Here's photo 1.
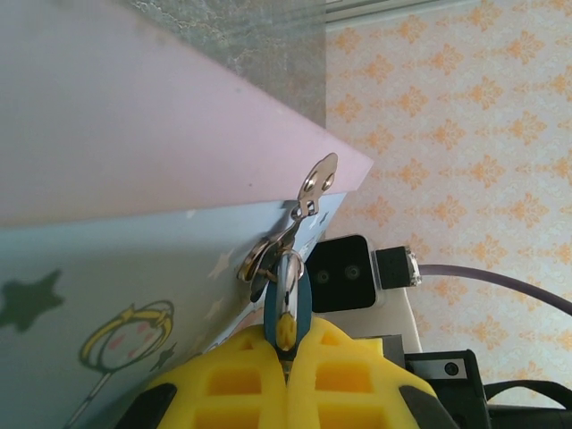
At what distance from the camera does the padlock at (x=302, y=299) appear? About 86 mm from the camera.
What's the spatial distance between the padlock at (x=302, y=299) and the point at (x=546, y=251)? Somewhere around 667 mm.
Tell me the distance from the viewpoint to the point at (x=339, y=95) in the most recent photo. It's roughly 723 mm from the lens.
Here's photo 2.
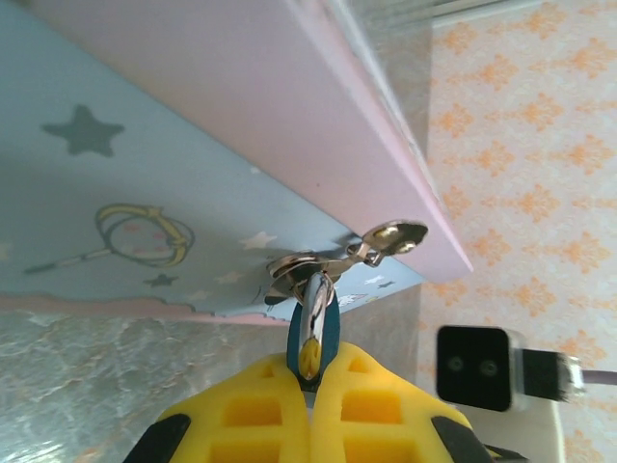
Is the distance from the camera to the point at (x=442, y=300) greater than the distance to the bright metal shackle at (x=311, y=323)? yes
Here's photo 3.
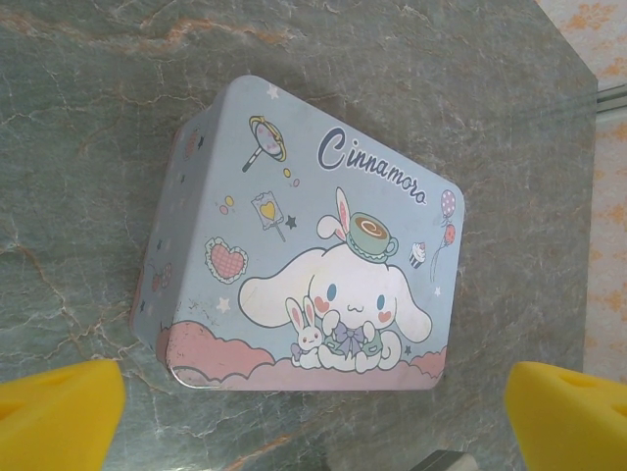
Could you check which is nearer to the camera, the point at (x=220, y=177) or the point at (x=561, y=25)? The point at (x=220, y=177) is closest.
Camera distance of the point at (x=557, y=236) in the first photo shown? Approximately 580 mm.
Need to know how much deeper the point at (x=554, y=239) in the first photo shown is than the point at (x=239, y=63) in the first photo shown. About 237 mm further away.
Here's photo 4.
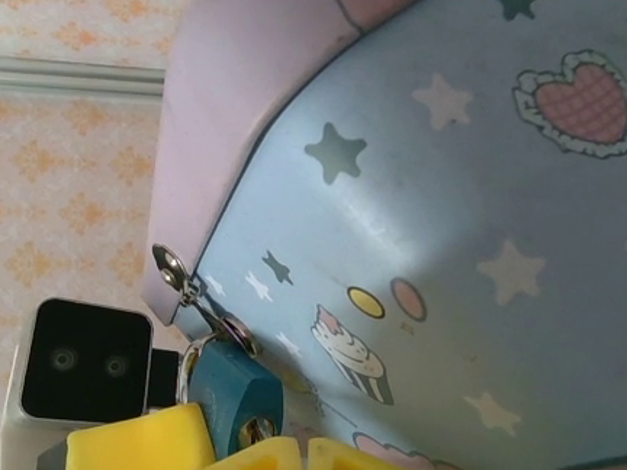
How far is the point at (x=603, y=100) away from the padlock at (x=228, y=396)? Close to 84 mm.
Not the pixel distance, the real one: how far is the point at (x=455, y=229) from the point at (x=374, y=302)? Approximately 17 mm.
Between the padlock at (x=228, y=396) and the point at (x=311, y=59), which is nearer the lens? The point at (x=311, y=59) sits closer.
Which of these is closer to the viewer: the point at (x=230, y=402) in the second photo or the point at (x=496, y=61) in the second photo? The closer one is the point at (x=230, y=402) in the second photo.
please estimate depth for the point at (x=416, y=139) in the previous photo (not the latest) Estimated at 343 mm.
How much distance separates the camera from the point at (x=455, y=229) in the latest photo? It's 67 mm away.
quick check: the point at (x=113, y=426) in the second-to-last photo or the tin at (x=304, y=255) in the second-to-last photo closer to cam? It's the point at (x=113, y=426) in the second-to-last photo.
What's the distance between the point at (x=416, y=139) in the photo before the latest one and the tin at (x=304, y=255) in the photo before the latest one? ~216 mm
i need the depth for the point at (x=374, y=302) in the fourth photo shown About 77 mm from the camera.
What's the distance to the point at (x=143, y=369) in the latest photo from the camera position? Somewhere near 203 mm.
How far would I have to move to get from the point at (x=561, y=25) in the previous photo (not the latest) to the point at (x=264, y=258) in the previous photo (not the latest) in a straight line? About 604 mm, straight-line.
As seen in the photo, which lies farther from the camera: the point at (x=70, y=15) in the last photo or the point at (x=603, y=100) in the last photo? The point at (x=70, y=15) in the last photo, it's more distant.
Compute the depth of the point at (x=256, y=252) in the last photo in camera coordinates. 94 mm or so.
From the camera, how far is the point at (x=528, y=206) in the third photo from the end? The camera is 581 mm from the point at (x=528, y=206) in the third photo from the end.
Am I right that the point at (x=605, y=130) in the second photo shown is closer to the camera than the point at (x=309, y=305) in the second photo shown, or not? no
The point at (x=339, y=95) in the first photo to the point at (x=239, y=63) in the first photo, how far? My estimate is 422 mm.
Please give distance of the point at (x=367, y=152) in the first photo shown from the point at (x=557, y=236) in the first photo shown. Approximately 350 mm.
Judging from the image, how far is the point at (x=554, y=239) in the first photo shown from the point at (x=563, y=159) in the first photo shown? Roughly 135 mm in a straight line.
